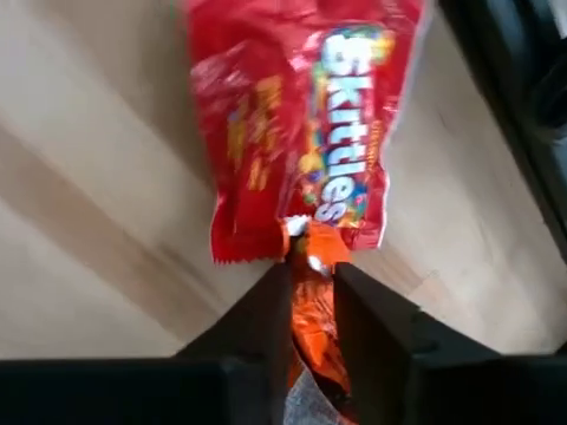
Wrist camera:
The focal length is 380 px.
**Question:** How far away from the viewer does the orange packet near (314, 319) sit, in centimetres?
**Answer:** 10.8 centimetres.

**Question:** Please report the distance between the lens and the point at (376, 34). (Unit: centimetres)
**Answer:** It's about 9.7 centimetres away.

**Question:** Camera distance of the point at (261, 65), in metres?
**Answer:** I'd say 0.094 metres.

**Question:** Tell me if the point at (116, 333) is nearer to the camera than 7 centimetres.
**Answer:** No

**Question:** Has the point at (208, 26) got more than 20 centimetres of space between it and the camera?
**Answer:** No

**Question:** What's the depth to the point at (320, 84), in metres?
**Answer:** Looks like 0.096 metres.

